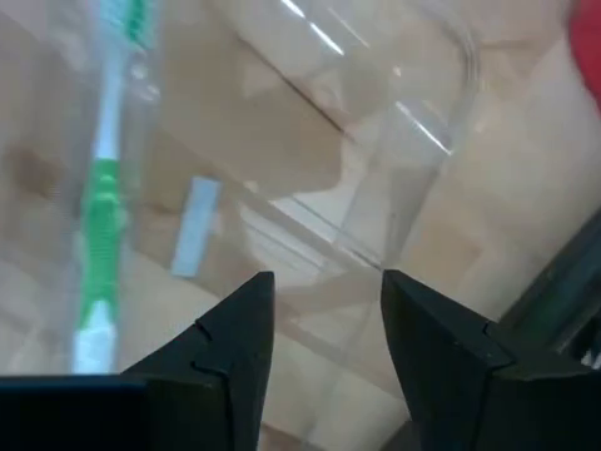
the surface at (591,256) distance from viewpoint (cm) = 18.8
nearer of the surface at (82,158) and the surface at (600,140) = surface at (82,158)
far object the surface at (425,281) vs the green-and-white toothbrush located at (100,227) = surface at (425,281)
